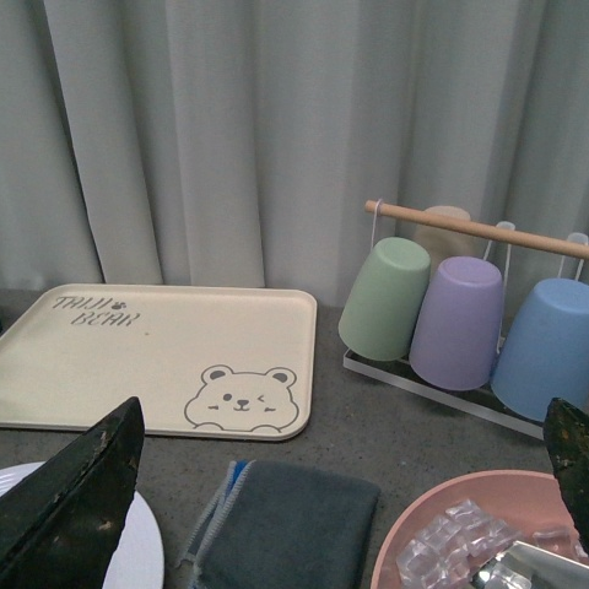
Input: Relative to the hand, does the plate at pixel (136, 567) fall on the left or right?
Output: left
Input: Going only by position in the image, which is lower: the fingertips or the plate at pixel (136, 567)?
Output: the plate at pixel (136, 567)
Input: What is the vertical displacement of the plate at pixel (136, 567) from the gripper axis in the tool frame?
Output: down 26.9 centimeters
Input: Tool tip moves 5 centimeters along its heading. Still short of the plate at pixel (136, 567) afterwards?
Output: yes
